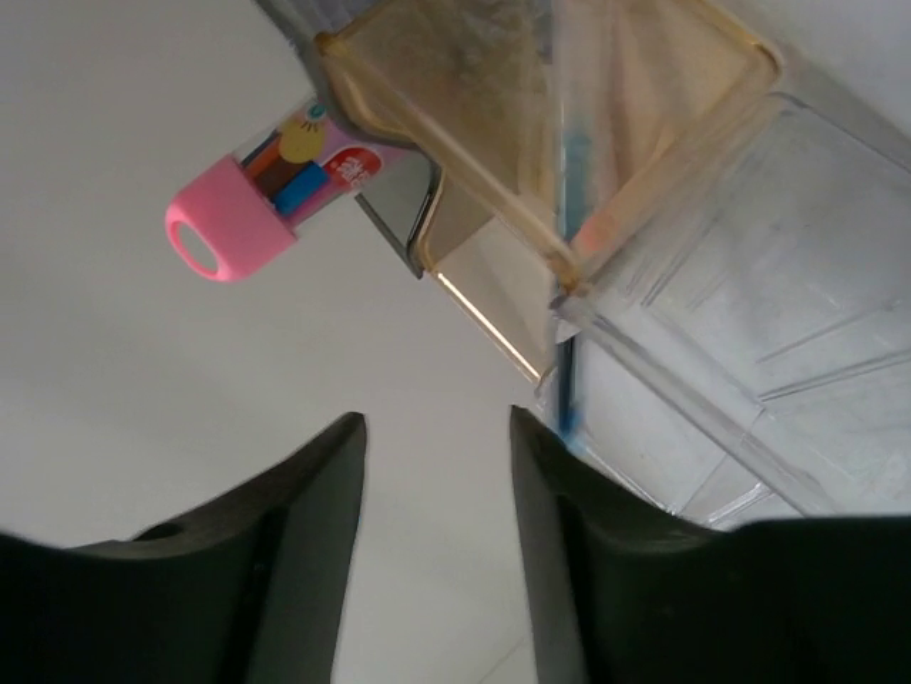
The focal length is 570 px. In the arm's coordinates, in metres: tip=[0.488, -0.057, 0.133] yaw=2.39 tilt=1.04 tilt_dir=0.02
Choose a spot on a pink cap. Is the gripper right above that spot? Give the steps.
Pink cap: at (219, 205)
Spot straight below the gripper: (720, 183)
Offset right in the image ≈ -0.113 m
Offset up in the image ≈ -0.059 m
Image right, in the arm's axes = (cos(yaw), sin(yaw)) = (cos(2.39), sin(2.39)) = (-0.731, 0.683)
Image up, in the arm's axes = (-sin(yaw), cos(yaw)) = (-0.683, -0.731)
Move = offset right × image right + offset up × image up = -0.113 × (-0.731, 0.683) + (-0.059) × (-0.683, -0.731) = (0.123, -0.034) m
Target = tip + move = (0.488, -0.057) + (0.123, -0.034) = (0.611, -0.091) m
Length of the move = √(0.123² + (-0.034)²) = 0.128 m
Lined up (within 0.02 m)? 0.128 ≥ 0.02, so no
